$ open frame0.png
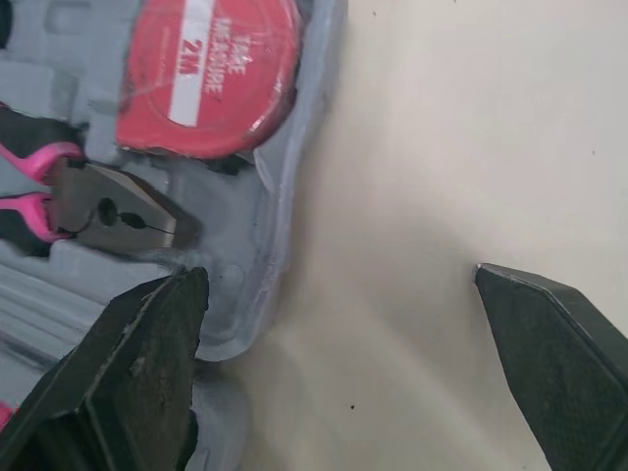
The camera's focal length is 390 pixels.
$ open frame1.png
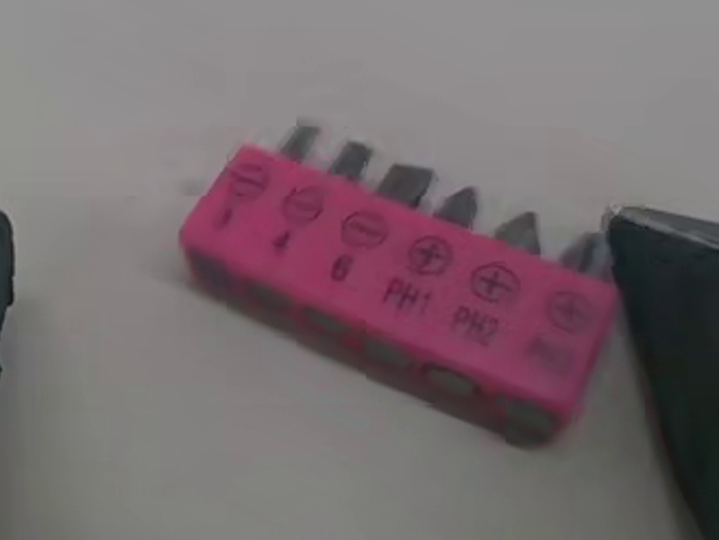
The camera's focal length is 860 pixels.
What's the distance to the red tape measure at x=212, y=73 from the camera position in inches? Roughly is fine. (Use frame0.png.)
4 inches
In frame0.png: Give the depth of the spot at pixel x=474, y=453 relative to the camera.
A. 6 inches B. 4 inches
B. 4 inches
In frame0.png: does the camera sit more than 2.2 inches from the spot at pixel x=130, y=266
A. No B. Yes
B. Yes
